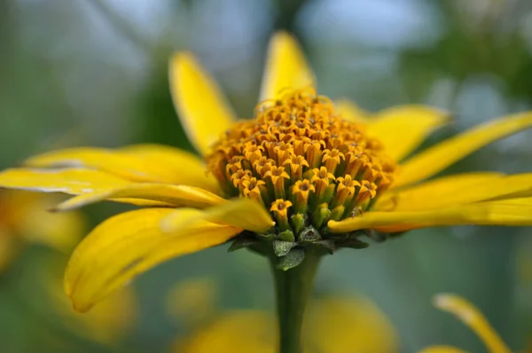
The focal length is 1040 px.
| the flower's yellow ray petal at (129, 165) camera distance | 9.8 cm |
